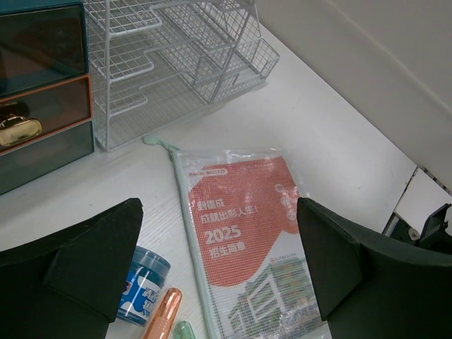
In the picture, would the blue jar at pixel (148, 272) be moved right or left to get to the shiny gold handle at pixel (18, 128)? Left.
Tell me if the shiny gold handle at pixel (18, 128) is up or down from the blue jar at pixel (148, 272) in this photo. Up.
